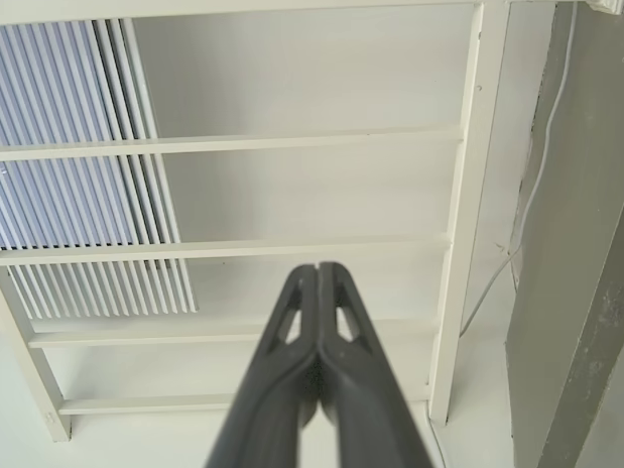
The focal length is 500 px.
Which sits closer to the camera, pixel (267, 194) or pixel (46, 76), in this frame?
Pixel (46, 76).
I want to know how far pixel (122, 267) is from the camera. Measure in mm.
About 991 mm.
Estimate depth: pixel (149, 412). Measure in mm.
About 1077 mm.
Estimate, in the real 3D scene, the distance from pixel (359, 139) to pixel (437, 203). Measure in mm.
About 396 mm.
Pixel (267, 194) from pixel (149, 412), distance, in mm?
About 546 mm.
